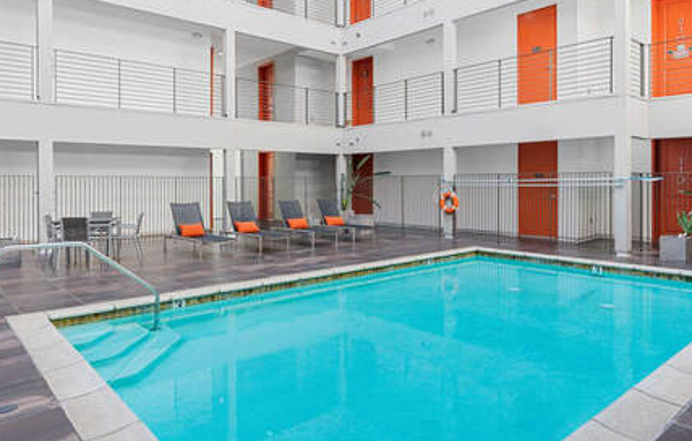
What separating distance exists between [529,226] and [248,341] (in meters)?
8.58

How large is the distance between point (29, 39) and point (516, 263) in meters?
10.8

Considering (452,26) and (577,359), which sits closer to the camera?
(577,359)

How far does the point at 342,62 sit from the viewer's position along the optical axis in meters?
13.6

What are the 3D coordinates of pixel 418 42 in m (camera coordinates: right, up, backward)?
(2.00, 4.86, -13.27)

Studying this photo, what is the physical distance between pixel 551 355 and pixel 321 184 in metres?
11.7

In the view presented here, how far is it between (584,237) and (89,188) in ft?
36.5

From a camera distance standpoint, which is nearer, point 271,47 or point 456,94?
point 456,94

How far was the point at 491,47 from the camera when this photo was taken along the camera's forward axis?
1174cm

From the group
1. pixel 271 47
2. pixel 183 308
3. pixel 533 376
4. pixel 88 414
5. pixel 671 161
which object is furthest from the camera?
pixel 271 47

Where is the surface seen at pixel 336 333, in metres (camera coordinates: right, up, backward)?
(-0.10, -1.16, -5.17)

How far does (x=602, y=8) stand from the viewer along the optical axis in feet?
34.3

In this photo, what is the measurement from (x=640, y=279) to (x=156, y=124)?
9.29 meters

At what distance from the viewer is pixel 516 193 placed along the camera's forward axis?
11.8m

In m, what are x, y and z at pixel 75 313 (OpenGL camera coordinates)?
(-2.75, -0.94, -5.10)

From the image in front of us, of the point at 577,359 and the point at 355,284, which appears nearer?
the point at 577,359

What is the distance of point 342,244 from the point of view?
10361mm

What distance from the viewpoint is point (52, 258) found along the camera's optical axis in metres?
7.67

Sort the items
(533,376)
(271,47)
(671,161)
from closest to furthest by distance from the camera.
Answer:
(533,376) < (671,161) < (271,47)

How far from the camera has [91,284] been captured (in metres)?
6.38

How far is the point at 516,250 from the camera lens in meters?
9.20

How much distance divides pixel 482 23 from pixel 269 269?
8375mm

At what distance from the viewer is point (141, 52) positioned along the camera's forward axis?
11746 mm
